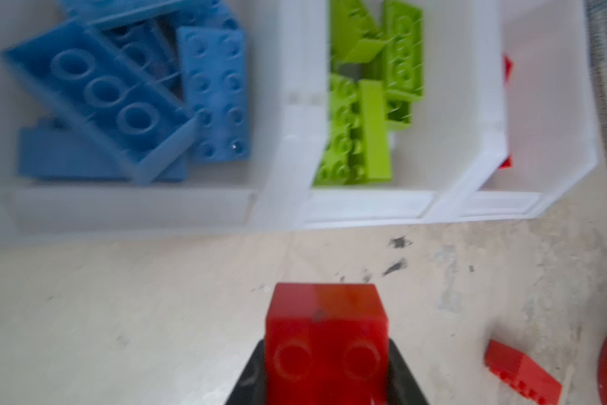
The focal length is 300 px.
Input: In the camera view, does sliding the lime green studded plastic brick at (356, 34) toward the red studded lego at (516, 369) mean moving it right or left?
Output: right
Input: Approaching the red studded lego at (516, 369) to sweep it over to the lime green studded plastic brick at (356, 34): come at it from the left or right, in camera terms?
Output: right
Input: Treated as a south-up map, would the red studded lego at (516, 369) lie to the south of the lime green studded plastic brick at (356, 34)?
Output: no
